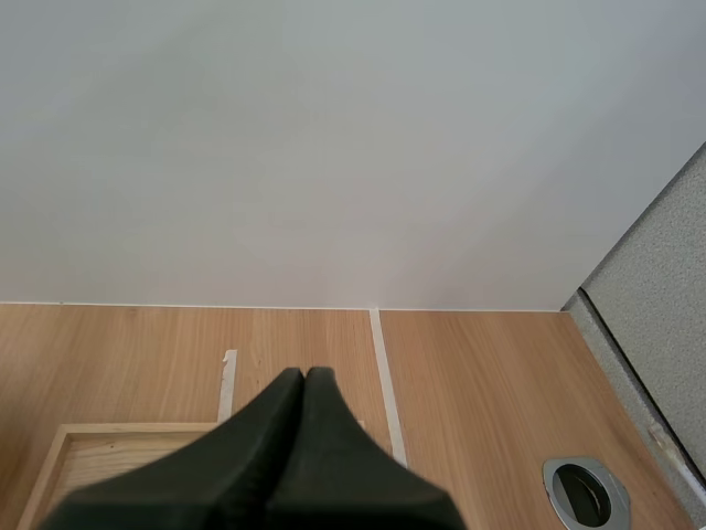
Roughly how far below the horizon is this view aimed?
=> 44°
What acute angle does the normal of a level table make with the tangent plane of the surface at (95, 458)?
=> 89°
